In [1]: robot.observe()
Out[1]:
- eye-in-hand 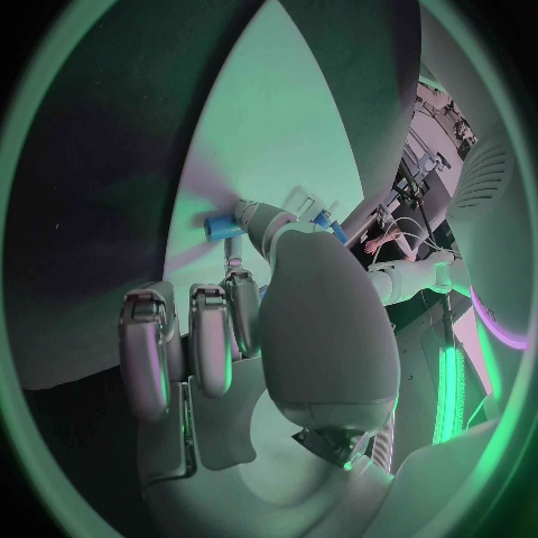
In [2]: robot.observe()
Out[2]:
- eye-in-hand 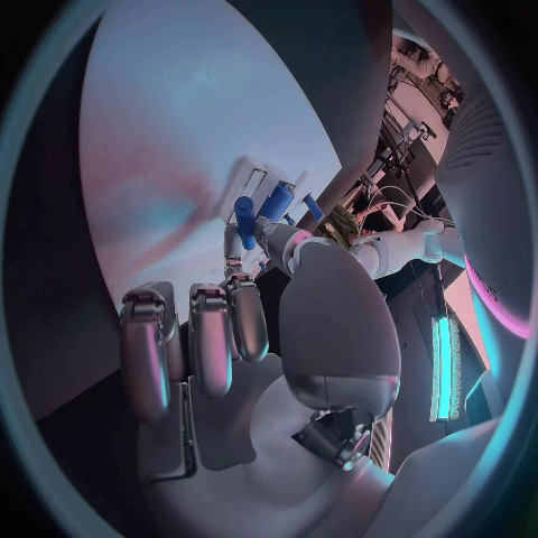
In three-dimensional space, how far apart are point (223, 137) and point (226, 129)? about 0.5 centimetres
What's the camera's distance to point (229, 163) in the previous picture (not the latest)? about 8.2 centimetres
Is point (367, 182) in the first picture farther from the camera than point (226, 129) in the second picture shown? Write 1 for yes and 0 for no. 1
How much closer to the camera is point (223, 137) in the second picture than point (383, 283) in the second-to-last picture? 28.4 centimetres
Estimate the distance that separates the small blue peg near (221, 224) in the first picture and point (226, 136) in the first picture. about 5.1 centimetres
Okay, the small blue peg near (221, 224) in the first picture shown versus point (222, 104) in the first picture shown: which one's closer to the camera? point (222, 104) in the first picture shown
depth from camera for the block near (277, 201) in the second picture about 15.3 centimetres
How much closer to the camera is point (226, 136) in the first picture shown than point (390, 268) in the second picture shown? 28.7 centimetres
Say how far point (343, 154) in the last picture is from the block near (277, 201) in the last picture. about 20.8 centimetres
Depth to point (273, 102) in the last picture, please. about 8.7 centimetres
